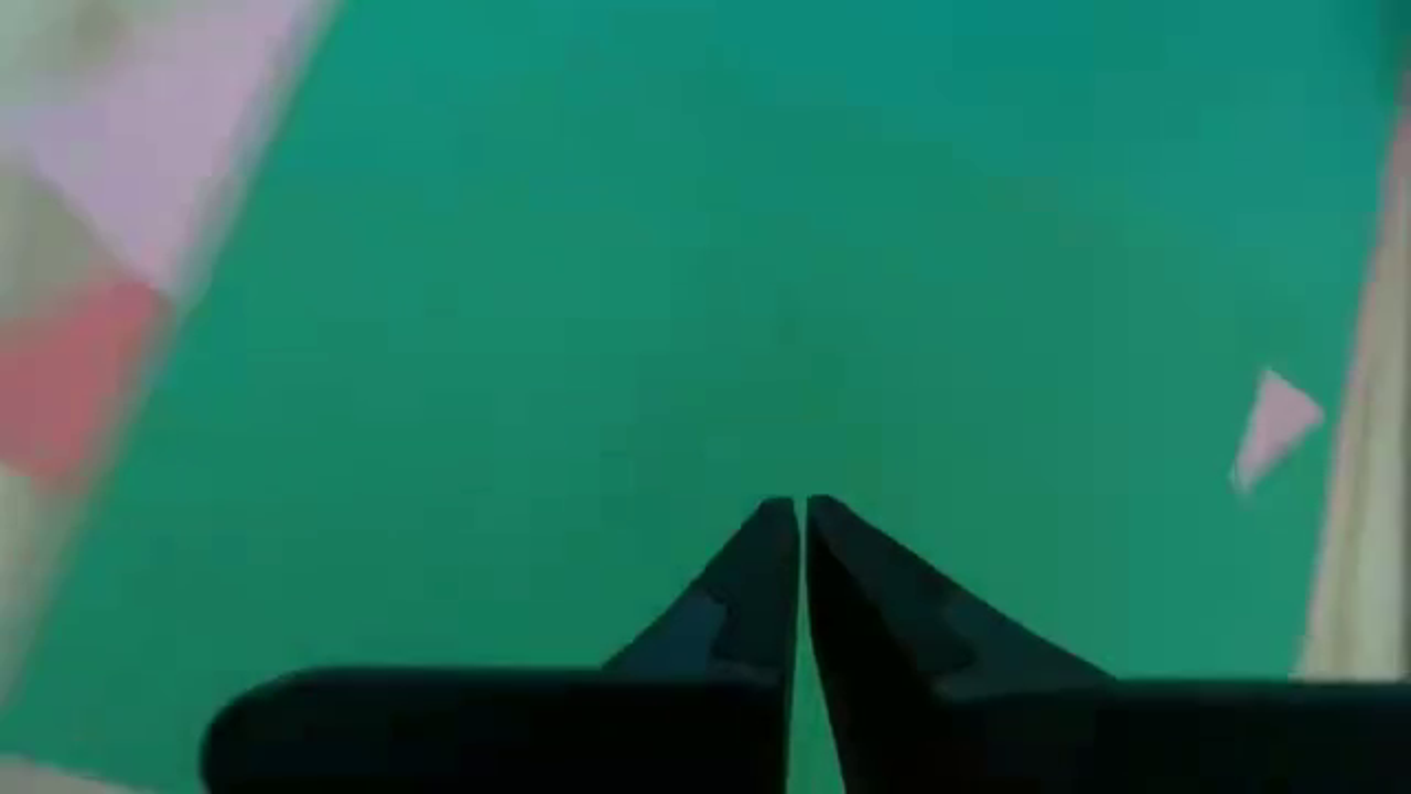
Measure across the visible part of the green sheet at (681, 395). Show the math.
Physical size ~ 35.7 cm
Opposite edges: (151, 395), (1337, 395)
Size in pixels = 1337 - 151 = 1186 px
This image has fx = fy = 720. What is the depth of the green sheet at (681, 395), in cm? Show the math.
Distance from the camera = focal length * physical size / size in pixels = 720 * 35.7 / 1186 = 21.7 cm
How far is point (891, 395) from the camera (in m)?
0.213
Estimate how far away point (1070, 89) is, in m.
0.232
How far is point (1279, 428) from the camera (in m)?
0.234
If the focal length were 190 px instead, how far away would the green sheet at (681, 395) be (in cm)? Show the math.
Distance from the camera = focal length * physical size / size in pixels = 190 * 35.7 / 1186 = 5.7 cm
